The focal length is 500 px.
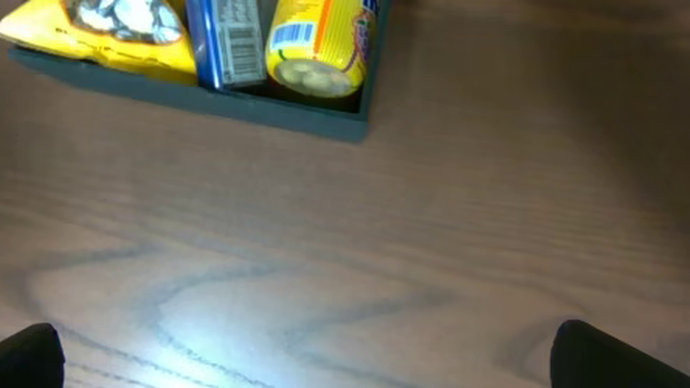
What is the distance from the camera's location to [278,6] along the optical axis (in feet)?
0.871

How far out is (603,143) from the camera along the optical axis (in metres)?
0.336

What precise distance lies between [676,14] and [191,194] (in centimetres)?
33.8

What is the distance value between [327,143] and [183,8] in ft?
0.400

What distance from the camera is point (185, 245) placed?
0.327 metres

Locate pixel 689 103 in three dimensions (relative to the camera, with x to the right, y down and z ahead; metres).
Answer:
(0.219, -0.058, 0.338)

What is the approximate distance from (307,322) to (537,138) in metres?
0.189

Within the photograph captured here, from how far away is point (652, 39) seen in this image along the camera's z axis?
0.339m

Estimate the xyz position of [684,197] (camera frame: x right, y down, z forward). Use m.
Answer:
(0.213, 0.002, 0.334)

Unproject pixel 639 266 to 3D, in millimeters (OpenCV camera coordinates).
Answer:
(183, 45, 332)

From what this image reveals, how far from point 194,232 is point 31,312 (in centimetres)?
12.4

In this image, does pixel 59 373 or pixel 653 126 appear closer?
pixel 59 373

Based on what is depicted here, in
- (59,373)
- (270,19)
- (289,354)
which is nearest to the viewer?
(59,373)

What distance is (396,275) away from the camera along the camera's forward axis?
329 millimetres

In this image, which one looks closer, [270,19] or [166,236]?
[270,19]

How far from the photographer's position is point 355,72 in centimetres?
26.1

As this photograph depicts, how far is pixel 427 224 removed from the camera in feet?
1.086

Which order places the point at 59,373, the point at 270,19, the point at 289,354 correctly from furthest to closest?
the point at 289,354 > the point at 270,19 > the point at 59,373

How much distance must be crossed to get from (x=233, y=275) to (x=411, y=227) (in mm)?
120

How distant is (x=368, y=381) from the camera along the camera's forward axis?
1.067 ft

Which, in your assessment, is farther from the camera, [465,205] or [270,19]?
[465,205]

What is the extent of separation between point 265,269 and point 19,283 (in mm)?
170

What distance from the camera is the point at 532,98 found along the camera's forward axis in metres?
0.336
